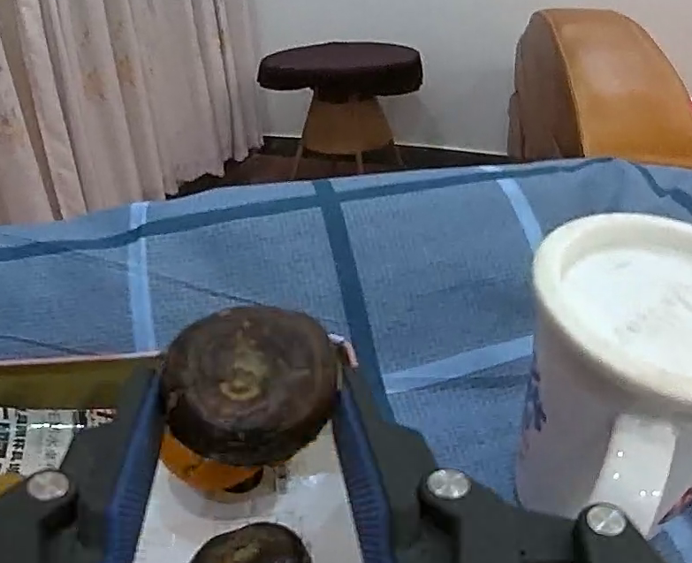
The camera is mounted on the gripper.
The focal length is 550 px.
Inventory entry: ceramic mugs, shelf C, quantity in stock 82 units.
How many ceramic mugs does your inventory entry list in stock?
The entry lists 82 units in stock.

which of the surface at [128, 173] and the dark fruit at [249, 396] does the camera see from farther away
Probably the surface at [128, 173].

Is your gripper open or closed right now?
Partly open, closed around an object

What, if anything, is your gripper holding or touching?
I'm holding a round, dark brown object that looks like a fruit or vegetable.

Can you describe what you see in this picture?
A gripper has a round, dark brown object between its jaws above an open box, beside an upside-down white mug on a blue checked cloth, with a stool, a curtain and a tan leather seat in the background.

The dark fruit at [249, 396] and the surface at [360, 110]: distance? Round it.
Straight line: 194 cm.

